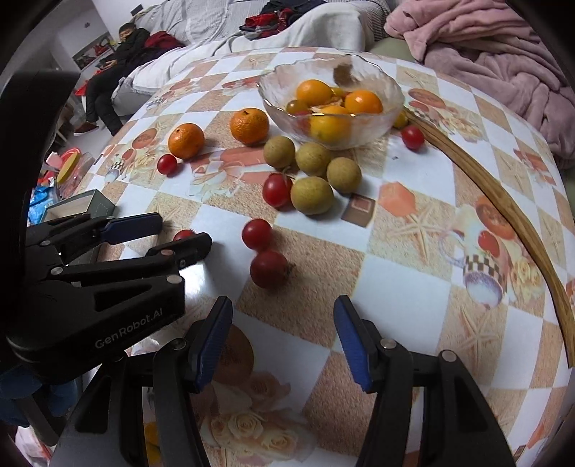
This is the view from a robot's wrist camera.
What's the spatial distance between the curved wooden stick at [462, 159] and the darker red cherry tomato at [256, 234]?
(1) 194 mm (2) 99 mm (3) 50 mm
1
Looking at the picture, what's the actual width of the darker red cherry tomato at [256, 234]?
19 mm.
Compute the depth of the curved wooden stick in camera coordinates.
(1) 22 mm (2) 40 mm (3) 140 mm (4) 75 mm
3
